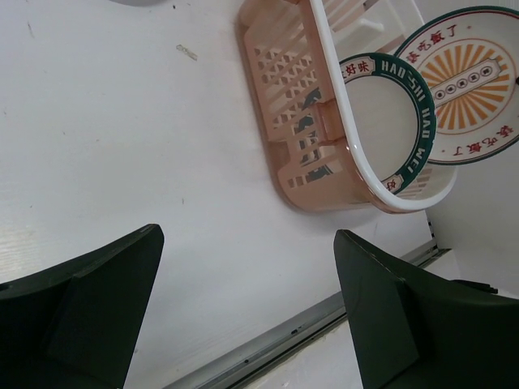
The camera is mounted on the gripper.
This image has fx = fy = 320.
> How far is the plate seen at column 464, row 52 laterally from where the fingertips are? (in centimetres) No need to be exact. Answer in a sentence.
The left/right gap between the gripper fingers and the plate seen at column 464, row 52 measures 27 cm to the right.
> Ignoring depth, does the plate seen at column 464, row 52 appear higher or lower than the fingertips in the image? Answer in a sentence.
In the image, the plate seen at column 464, row 52 appears higher than the fingertips.
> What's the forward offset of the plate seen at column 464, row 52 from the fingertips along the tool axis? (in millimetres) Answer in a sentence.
To be level with the plate seen at column 464, row 52, the gripper must still advance 325 mm.
